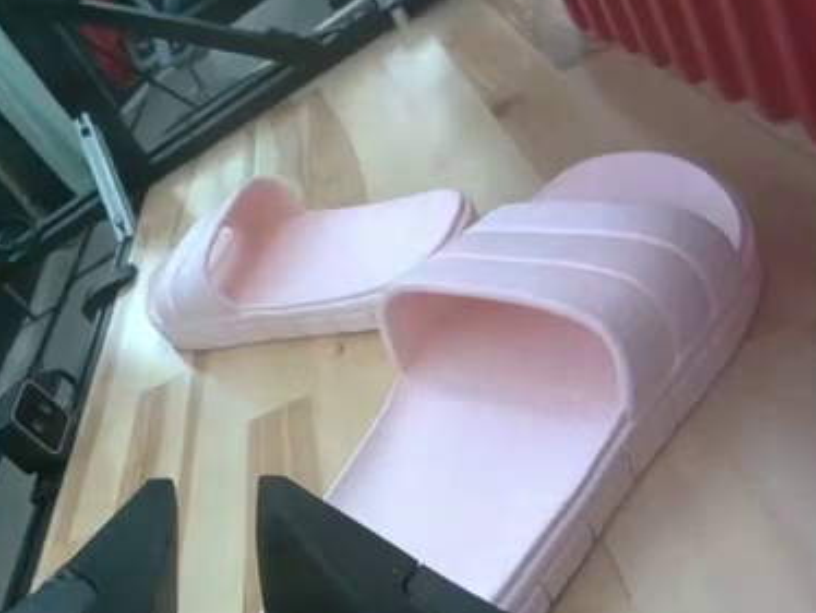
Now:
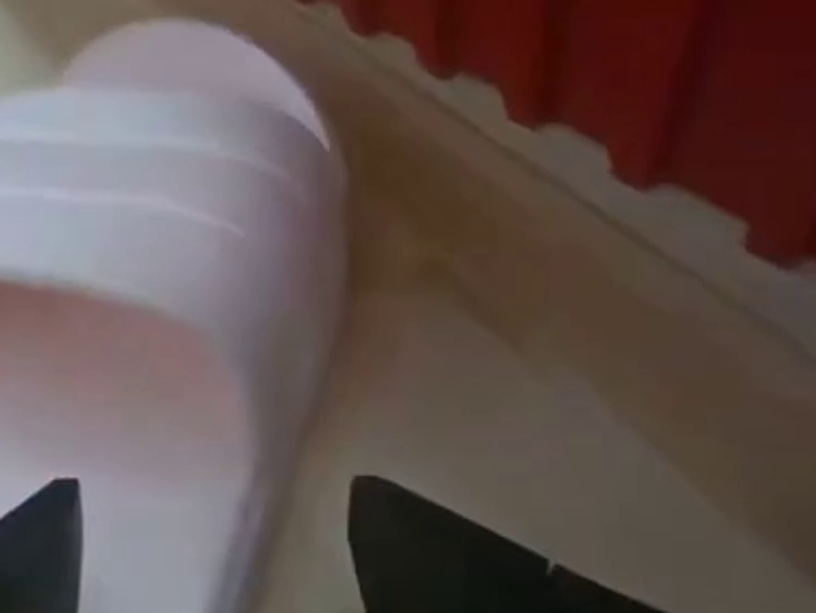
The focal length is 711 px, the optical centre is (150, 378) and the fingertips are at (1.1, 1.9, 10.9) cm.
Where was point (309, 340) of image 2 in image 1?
[683, 347]
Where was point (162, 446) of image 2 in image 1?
[572, 398]
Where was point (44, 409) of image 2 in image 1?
[501, 379]
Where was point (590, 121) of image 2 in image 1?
out of view
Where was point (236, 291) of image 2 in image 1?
[628, 311]
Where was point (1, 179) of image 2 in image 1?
[495, 251]
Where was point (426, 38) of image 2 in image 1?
out of view
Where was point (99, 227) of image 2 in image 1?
[551, 277]
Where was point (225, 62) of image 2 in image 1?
[664, 180]
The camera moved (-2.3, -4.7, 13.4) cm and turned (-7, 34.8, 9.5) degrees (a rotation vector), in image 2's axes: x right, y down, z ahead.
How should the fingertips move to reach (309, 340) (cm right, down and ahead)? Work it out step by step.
Same point in image 1: (683, 347)
Lens distortion: small
With the camera's turn undone = (683, 347) rotated by (7, -34.8, -9.5) degrees = (164, 232)
Parallax in x = 164 − 309 = -145 px
Pixels from centre = 164 − 150 = 14 px
Depth = (focal length × move right − pixels from centre × move ahead) ÷ parallax = (711 × (-2.3) − 14 × 13.4) ÷ (-145) = (-1635.3 − 187.6) ÷ (-145) = -1822.9 ÷ (-145) = 12.6 cm
Right of the camera = (x − centre x) × depth ÷ focal length = (309 − 150) × 12.6 ÷ 711 = 2.8 cm
Down from the camera = (y − centre y) × depth ÷ focal length = (340 − 378) × 12.6 ÷ 711 = -0.7 cm
From the fingertips = (right, down, depth) − fingertips = (2.8, -0.7, 12.6) − (1.1, 1.9, 10.9) = (1.7, -2.6, 1.7) cm
If I closed now, would that point be between the fingertips? no
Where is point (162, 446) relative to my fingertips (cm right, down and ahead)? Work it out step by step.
Same point in image 1: (572, 398)
Lens distortion: small
With the camera's turn undone = (572, 398) rotated by (7, -34.8, -9.5) degrees = (92, 285)
Parallax in y = 285 − 446 = -161 px
Pixels from centre = 285 − 378 = -93 px
Depth = (focal length × move down − pixels from centre × move ahead) ÷ parallax = (711 × (-4.7) − (-93) × 13.4) ÷ (-161) = (-3341.7 − (-1246.2)) ÷ (-161) = -2095.5 ÷ (-161) = 13.0 cm
Right of the camera = (x − centre x) × depth ÷ focal length = (162 − 150) × 13.0 ÷ 711 = 0.2 cm
Down from the camera = (y − centre y) × depth ÷ focal length = (446 − 378) × 13.0 ÷ 711 = 1.2 cm
From the fingertips = (right, down, depth) − fingertips = (0.2, 1.2, 13.0) − (1.1, 1.9, 10.9) = (-0.9, -0.7, 2.1) cm
If I closed now, would that point be between the fingertips? no
